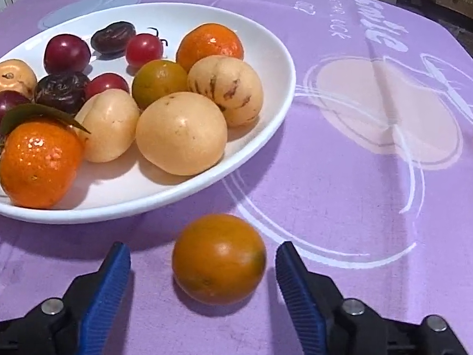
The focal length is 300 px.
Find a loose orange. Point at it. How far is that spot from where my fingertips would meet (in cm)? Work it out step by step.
Where the fingertips would meet: at (203, 256), depth ≈ 12.9 cm
Loose orange: at (219, 258), depth ≈ 10.3 cm
Forward = object depth - fingertip depth = 10.3 - 12.9 = -2.6 cm
Right of the fingertips ≈ 0.5 cm
Down from the fingertips ≈ -0.7 cm
Total distance = √(forward² + right² + down²) = √((-2.6)² + 0.5² + (-0.7)²) = 2.7 cm
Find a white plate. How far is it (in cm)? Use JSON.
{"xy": [270, 125], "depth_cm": 14.4}
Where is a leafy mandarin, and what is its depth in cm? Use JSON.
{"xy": [41, 164], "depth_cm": 12.0}
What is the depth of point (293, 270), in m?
0.092
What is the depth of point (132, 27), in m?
0.252
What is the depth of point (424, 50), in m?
0.314
